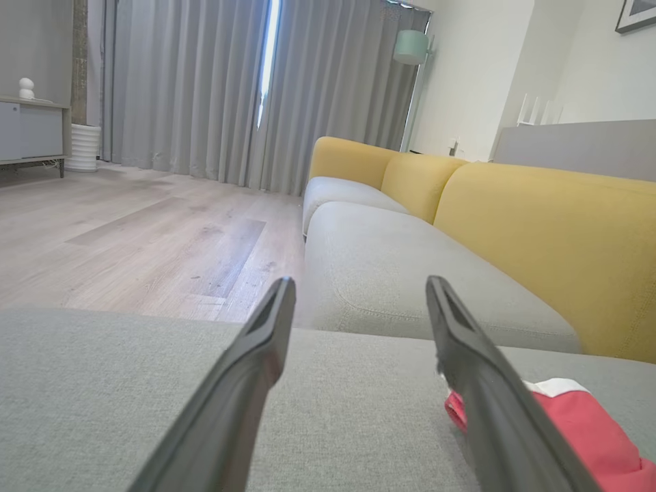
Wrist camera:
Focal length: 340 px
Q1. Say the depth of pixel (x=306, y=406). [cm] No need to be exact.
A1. Close to 28 centimeters.

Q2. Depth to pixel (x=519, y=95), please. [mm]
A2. About 1700 millimeters from the camera.

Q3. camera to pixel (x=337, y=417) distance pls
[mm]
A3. Estimated at 269 millimeters.

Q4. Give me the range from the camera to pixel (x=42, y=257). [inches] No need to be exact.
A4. Approximately 50 inches.

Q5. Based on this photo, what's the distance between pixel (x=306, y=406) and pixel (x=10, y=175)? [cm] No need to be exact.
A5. They're about 288 centimeters apart.

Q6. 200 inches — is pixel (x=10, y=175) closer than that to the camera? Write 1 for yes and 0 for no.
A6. 1

